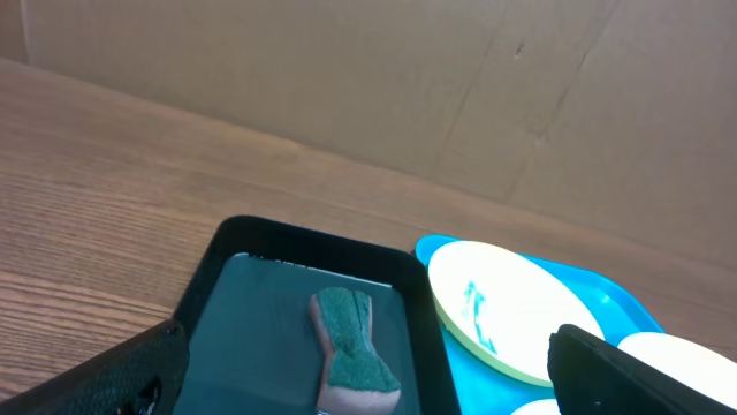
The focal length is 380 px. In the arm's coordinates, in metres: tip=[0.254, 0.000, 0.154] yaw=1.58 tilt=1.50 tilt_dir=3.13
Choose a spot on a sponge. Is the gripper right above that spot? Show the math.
Sponge: pixel (359, 385)
Going straight down, the gripper lands: below the picture
Error right in the picture ≈ 0.040 m
Error up in the picture ≈ 0.088 m
Picture right, in the arm's axes = (cos(yaw), sin(yaw)) = (cos(1.58), sin(1.58)) = (-0.009, 1.000)
Picture up, in the arm's axes = (-sin(yaw), cos(yaw)) = (-1.000, -0.009)
Move = error right × picture right + error up × picture up = 0.040 × (-0.009, 1.000) + 0.088 × (-1.000, -0.009) = (-0.088, 0.039) m
Goal = tip + move = (0.254, 0.000) + (-0.088, 0.039) = (0.166, 0.039) m
Length of the move = √((-0.088)² + 0.039²) = 0.096 m
Lined up (within 0.02 m)? 0.096 ≥ 0.02, so no
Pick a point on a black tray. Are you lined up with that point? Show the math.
Black tray: pixel (251, 375)
Going straight down, the gripper lands: below the picture
Error right in the picture ≈ -0.029 m
Error up in the picture ≈ 0.094 m
Picture right, in the arm's axes = (cos(yaw), sin(yaw)) = (cos(1.58), sin(1.58)) = (-0.009, 1.000)
Picture up, in the arm's axes = (-sin(yaw), cos(yaw)) = (-1.000, -0.009)
Move = error right × picture right + error up × picture up = -0.029 × (-0.009, 1.000) + 0.094 × (-1.000, -0.009) = (-0.094, -0.030) m
Goal = tip + move = (0.254, 0.000) + (-0.094, -0.030) = (0.160, -0.030) m
Length of the move = √((-0.094)² + (-0.030)²) = 0.099 m
Lined up (within 0.02 m)? 0.099 ≥ 0.02, so no
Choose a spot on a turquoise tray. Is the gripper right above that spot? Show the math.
Turquoise tray: pixel (492, 393)
Going straight down, the gripper lands: below the picture
Error right in the picture ≈ 0.158 m
Error up in the picture ≈ 0.120 m
Picture right, in the arm's axes = (cos(yaw), sin(yaw)) = (cos(1.58), sin(1.58)) = (-0.009, 1.000)
Picture up, in the arm's axes = (-sin(yaw), cos(yaw)) = (-1.000, -0.009)
Move = error right × picture right + error up × picture up = 0.158 × (-0.009, 1.000) + 0.120 × (-1.000, -0.009) = (-0.121, 0.157) m
Goal = tip + move = (0.254, 0.000) + (-0.121, 0.157) = (0.133, 0.157) m
Length of the move = √((-0.121)² + 0.157²) = 0.198 m
Lined up (within 0.02 m)? 0.198 ≥ 0.02, so no
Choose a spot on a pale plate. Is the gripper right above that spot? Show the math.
Pale plate: pixel (504, 304)
Going straight down, the gripper lands: below the picture
Error right in the picture ≈ 0.204 m
Error up in the picture ≈ 0.229 m
Picture right, in the arm's axes = (cos(yaw), sin(yaw)) = (cos(1.58), sin(1.58)) = (-0.009, 1.000)
Picture up, in the arm's axes = (-sin(yaw), cos(yaw)) = (-1.000, -0.009)
Move = error right × picture right + error up × picture up = 0.204 × (-0.009, 1.000) + 0.229 × (-1.000, -0.009) = (-0.231, 0.202) m
Goal = tip + move = (0.254, 0.000) + (-0.231, 0.202) = (0.023, 0.202) m
Length of the move = √((-0.231)² + 0.202²) = 0.307 m
Lined up (within 0.02 m)? 0.307 ≥ 0.02, so no
